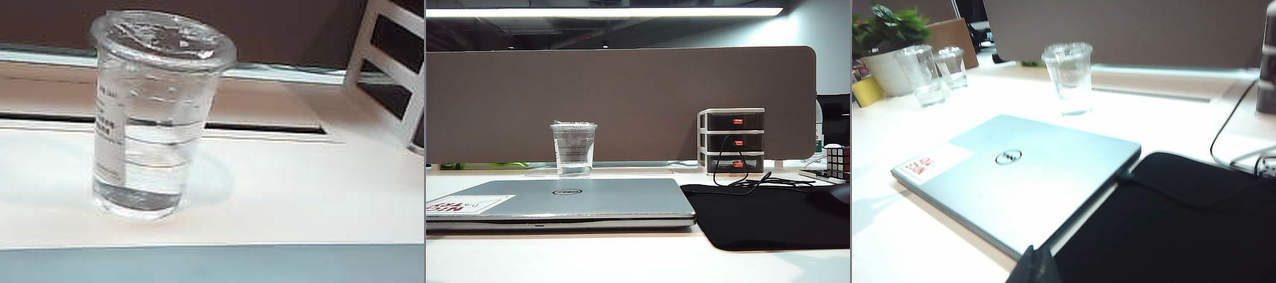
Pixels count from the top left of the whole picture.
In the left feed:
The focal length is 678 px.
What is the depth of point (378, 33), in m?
0.713
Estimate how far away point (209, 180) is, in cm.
52.9
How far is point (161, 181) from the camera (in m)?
0.449
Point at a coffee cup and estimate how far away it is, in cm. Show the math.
Location: (158, 116)
Edges: (163, 14), (163, 214)
Span in pixels = 214 - 14 = 200 px
Actual span ≈ 13.6 cm
Depth = focal length · actual span / span in pixels = 678 · 13.6 / 200 = 46.1 cm
